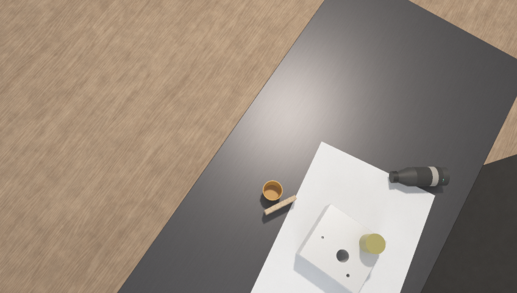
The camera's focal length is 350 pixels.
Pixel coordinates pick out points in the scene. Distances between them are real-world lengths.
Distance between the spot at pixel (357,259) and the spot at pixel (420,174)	0.261 m
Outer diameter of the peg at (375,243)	0.043 m
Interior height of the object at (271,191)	0.034 m
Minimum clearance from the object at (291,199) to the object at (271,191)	0.009 m
